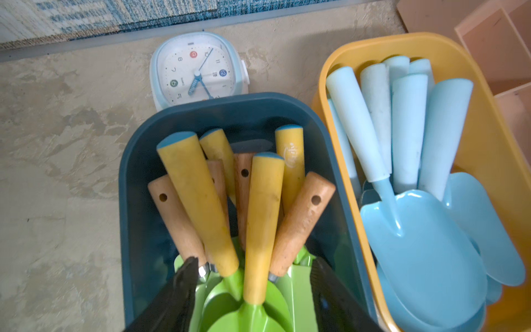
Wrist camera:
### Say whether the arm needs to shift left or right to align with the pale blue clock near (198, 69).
left

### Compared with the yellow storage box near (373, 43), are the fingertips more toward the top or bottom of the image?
bottom

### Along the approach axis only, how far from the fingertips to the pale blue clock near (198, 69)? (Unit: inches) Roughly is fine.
about 6 in

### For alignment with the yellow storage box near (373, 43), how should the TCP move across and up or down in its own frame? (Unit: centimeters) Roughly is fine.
right 11 cm and up 10 cm

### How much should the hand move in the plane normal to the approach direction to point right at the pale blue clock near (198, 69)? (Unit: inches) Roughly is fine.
left 2 in and up 3 in

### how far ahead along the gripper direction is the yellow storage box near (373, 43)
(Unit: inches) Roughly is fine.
about 5 in

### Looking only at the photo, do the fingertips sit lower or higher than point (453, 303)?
higher

